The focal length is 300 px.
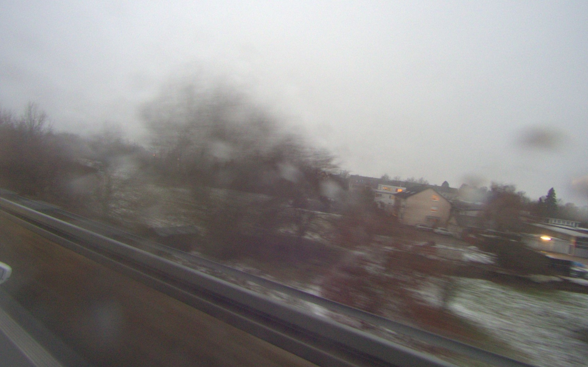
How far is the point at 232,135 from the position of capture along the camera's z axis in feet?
30.9

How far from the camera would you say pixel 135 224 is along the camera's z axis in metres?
15.7

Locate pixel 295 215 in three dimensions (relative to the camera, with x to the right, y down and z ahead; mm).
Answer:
(30, 976, 12710)

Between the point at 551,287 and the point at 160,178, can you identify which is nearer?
the point at 160,178

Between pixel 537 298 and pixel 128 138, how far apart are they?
43.4m

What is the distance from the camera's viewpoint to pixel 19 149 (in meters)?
20.2

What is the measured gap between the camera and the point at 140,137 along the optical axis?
9.87 m

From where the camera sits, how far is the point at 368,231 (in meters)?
12.3

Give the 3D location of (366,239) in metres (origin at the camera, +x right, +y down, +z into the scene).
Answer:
(2.83, 1.82, 12.09)

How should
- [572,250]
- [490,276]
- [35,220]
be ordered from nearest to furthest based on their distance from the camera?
[35,220], [490,276], [572,250]

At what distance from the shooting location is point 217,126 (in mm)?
8460

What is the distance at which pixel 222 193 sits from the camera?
10605 millimetres

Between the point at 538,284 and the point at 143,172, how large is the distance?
46642mm

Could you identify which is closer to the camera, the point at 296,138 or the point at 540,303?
the point at 296,138

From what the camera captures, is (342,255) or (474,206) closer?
(342,255)

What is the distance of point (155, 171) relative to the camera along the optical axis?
10.3m

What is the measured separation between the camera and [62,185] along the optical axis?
1889cm

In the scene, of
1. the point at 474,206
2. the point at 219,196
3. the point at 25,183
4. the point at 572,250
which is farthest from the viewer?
the point at 572,250

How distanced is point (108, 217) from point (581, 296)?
49508 mm

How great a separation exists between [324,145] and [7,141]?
2172 centimetres

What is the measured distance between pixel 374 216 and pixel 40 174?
19.0 metres

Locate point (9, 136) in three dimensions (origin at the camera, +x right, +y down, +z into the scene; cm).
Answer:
(-1853, -343, 1960)

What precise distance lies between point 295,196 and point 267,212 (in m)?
2.13
